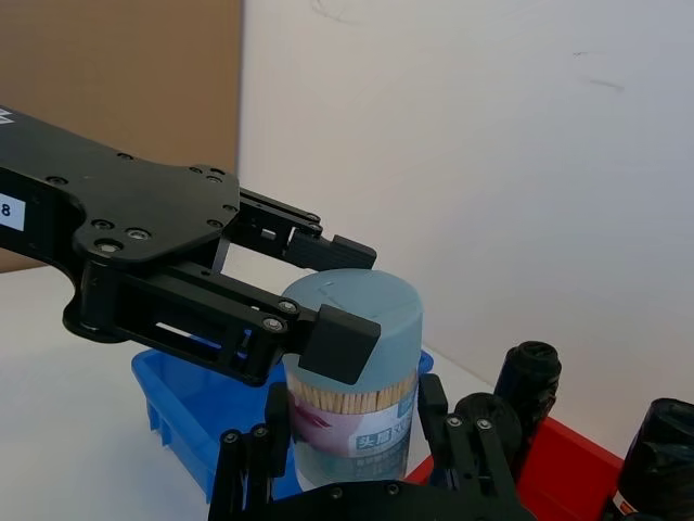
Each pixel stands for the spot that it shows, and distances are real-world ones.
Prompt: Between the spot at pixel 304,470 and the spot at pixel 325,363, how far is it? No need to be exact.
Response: Approximately 0.06 m.

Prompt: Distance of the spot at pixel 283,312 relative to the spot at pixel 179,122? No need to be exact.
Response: Around 0.70 m, point to point.

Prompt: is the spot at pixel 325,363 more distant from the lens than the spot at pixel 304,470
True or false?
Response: False.

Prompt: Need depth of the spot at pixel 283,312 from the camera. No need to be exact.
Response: The depth is 0.11 m.

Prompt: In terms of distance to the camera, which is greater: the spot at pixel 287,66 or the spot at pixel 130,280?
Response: The spot at pixel 287,66, by depth.

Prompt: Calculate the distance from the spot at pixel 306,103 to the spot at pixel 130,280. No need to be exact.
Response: Straight line: 0.61 m.

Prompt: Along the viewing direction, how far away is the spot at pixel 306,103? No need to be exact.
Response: Estimated at 0.66 m.

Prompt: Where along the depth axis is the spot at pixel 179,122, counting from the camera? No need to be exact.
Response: That's 0.72 m.

